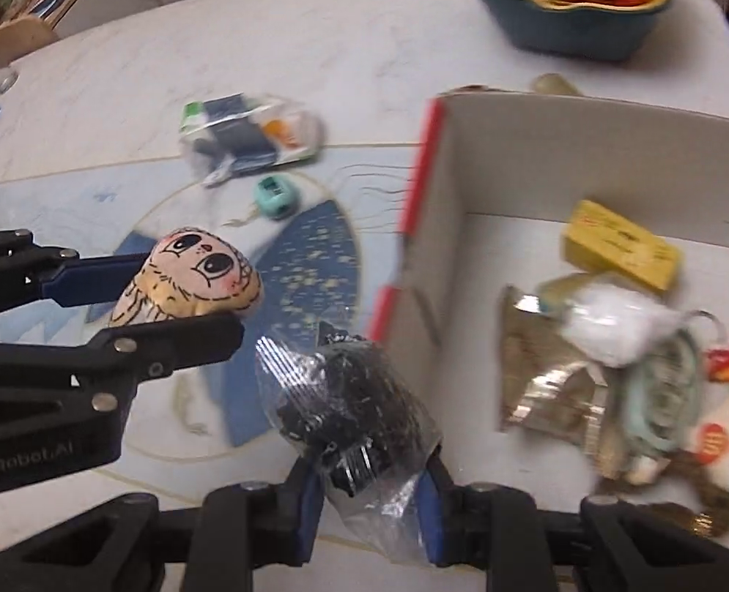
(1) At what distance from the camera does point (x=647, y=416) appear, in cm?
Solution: 24.9 cm.
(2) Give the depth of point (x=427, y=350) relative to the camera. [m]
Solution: 0.308 m.
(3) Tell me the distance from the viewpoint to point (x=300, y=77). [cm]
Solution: 50.1 cm.
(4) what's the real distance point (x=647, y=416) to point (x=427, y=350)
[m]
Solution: 0.128 m.
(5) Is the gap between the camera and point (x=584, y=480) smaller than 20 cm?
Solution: No.
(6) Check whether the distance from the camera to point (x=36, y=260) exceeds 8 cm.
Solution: Yes.
